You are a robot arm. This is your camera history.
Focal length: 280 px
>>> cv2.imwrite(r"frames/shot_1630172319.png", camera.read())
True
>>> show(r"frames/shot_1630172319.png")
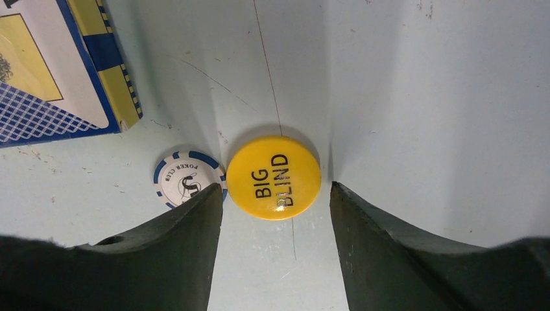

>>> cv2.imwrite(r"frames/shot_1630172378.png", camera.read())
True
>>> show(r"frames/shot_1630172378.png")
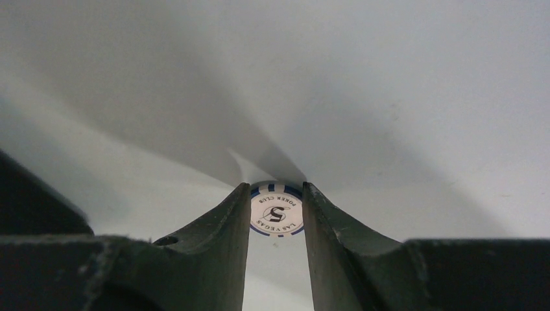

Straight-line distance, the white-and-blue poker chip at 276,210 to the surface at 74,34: 12.1 cm.
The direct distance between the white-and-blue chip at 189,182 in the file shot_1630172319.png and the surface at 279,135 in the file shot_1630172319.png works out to 5.6 cm.
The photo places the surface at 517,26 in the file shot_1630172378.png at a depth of 10.1 cm.
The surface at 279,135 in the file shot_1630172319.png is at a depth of 14.1 cm.
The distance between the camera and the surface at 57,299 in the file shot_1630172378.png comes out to 3.0 cm.
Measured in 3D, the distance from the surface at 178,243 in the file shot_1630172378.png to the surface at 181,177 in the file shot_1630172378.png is 8.5 cm.
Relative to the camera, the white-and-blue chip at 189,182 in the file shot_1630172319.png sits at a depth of 15.3 cm.
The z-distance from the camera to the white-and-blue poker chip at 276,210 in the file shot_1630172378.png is 15.3 cm.
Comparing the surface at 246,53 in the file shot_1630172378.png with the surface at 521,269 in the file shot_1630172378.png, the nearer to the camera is the surface at 521,269 in the file shot_1630172378.png.
